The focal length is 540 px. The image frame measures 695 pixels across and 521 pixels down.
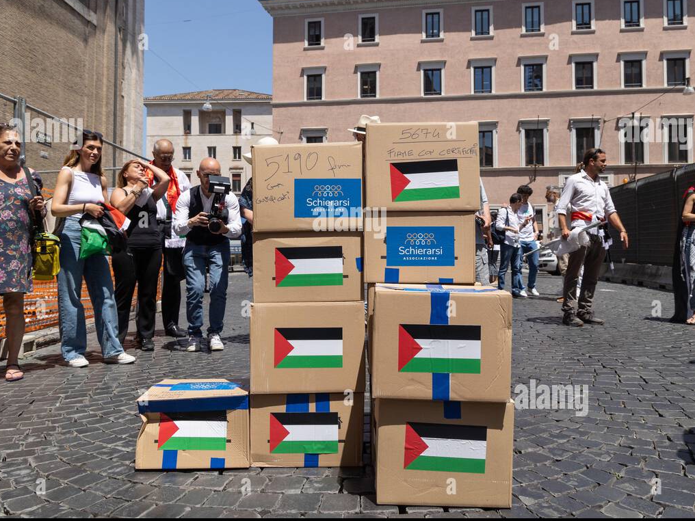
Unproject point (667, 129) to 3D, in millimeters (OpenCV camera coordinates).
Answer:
(20456, -8366, 34328)

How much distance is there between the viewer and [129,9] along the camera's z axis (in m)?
28.0

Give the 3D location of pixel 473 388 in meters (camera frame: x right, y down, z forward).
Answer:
(0.52, 0.53, 2.25)

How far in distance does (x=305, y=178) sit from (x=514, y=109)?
36379mm

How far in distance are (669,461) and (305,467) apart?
1816mm

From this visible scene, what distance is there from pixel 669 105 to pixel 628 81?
115 inches

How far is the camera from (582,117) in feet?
115

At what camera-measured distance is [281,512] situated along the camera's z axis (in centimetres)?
224

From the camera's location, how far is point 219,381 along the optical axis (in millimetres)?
3062

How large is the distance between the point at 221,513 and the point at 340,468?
0.69m

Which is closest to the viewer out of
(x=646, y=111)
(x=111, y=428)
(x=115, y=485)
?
(x=115, y=485)

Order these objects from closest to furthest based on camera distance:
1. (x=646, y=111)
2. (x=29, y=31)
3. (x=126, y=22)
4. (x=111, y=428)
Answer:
(x=111, y=428) < (x=29, y=31) < (x=126, y=22) < (x=646, y=111)

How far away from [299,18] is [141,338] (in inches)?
1487

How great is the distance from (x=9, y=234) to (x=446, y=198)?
365 centimetres

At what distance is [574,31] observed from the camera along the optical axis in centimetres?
3522

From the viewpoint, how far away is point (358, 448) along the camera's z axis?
108 inches

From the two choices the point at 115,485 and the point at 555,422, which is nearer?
the point at 115,485

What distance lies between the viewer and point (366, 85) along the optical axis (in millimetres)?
38028

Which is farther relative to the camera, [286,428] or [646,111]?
[646,111]

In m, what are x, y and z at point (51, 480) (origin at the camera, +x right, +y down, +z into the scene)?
(-1.39, 1.03, 2.56)

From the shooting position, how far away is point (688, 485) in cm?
242

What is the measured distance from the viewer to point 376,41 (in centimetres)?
3779

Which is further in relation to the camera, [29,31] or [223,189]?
[29,31]
